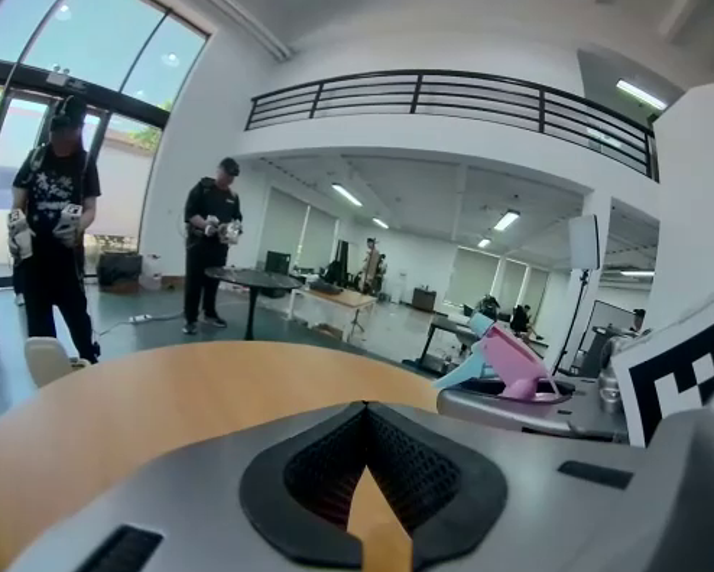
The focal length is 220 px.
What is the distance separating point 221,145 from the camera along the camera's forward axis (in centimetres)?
288.0

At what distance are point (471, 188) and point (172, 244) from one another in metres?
4.453

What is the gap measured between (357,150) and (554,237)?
3678 mm

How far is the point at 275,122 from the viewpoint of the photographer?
280.1 cm

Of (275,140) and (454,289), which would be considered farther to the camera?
(454,289)

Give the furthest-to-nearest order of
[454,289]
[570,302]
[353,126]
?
1. [454,289]
2. [353,126]
3. [570,302]

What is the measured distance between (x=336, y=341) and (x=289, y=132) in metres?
2.761

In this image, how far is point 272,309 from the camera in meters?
3.078

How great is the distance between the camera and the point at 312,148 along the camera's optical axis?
7.873ft

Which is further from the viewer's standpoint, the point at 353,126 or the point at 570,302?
the point at 353,126

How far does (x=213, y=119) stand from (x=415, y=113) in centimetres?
298.8

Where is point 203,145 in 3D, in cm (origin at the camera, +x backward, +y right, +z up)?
(-264.1, -234.6, 216.0)

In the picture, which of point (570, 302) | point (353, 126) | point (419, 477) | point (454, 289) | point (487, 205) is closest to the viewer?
point (419, 477)

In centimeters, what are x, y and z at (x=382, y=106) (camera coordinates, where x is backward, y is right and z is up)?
(-217.0, 27.9, 213.3)

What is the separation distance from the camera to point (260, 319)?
2.573m

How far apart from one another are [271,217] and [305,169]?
127.5 cm

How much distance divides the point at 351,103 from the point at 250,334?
113.02 inches

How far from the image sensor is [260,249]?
14.295ft

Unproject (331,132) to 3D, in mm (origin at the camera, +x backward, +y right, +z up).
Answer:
(-2274, -306, 1808)

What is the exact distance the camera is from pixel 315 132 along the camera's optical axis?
236.2 centimetres

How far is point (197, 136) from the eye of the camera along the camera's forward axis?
251.5 centimetres

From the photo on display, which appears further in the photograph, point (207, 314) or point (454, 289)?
point (454, 289)

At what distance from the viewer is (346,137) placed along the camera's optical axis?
7.249 ft
